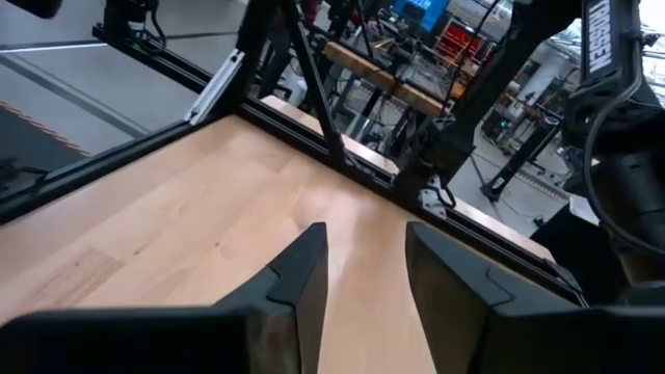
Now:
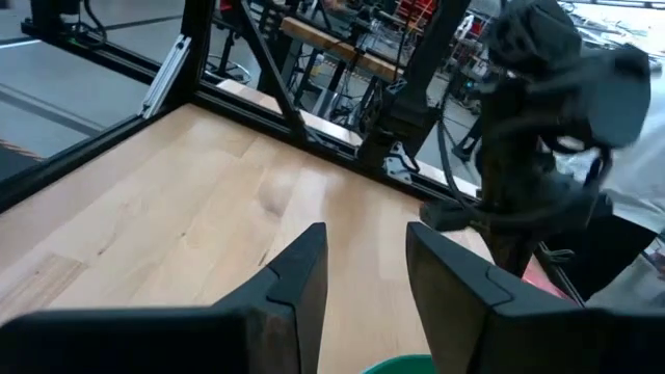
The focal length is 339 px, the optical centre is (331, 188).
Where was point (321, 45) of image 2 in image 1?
[361, 71]
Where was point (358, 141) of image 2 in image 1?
[395, 170]
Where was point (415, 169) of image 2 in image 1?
[451, 205]
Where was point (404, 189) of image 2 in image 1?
[438, 224]
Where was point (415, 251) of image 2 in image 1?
on the gripper
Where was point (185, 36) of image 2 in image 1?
[239, 51]
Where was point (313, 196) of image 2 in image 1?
[345, 220]
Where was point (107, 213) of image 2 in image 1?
[147, 213]
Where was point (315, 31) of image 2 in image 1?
[357, 58]
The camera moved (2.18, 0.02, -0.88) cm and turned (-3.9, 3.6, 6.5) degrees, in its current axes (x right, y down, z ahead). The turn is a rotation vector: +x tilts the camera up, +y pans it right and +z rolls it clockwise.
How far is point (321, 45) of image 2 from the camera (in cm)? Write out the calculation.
In image 1: (361, 71)
Lens distortion: small
With the camera's turn undone = (361, 71) rotated by (3.9, -3.6, -6.5) degrees = (325, 43)
Shift in x = 325 − 321 = 4 px, too small to triangulate
Estimated depth ≈ 176.5 cm
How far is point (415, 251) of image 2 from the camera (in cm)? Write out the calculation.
In image 1: it moves with the camera, so can't triangulate
Estimated depth ≈ 9.5 cm
